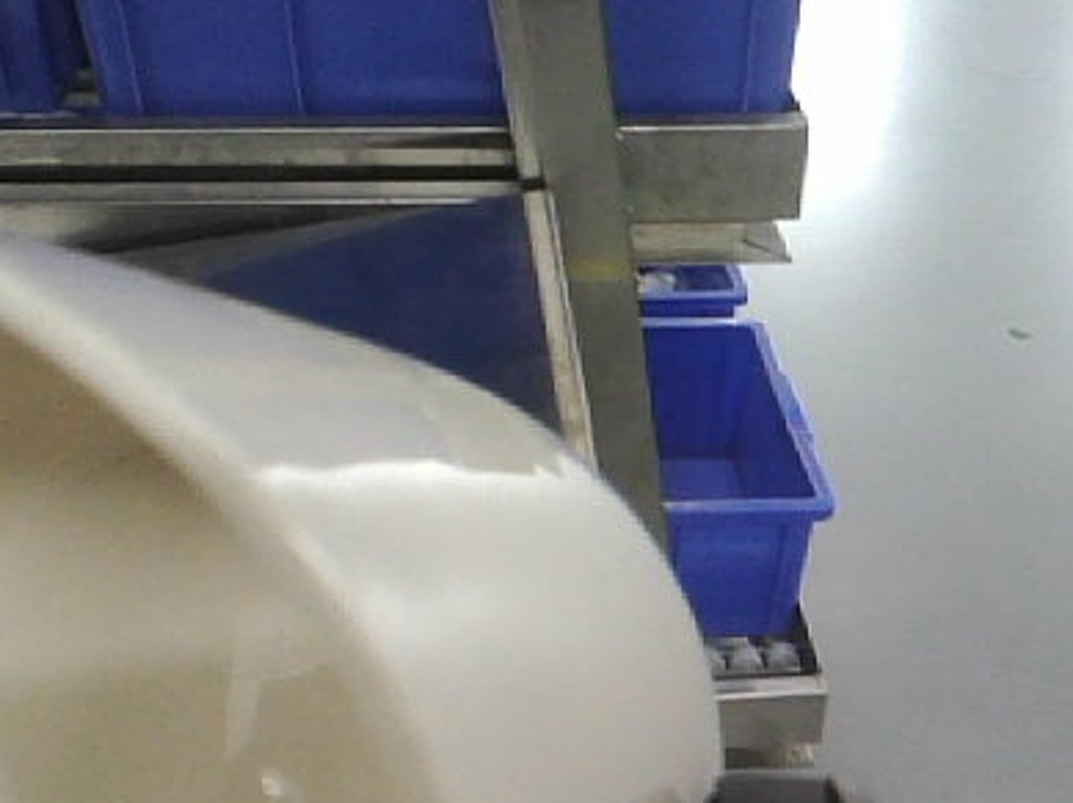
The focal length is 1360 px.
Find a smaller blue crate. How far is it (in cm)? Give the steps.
Pixel: (726, 476)
Endpoints: (727, 322), (765, 632)
Apparent size = √((765 − 727)² + (632 − 322)²) = 312 px
True size ≈ 34.4 cm
Distance from the camera = focal length × true size / apparent size = 1360 × 34.4 / 312 = 149.9 cm
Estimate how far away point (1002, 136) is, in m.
2.749
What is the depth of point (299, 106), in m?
0.847
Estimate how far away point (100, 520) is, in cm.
15.8
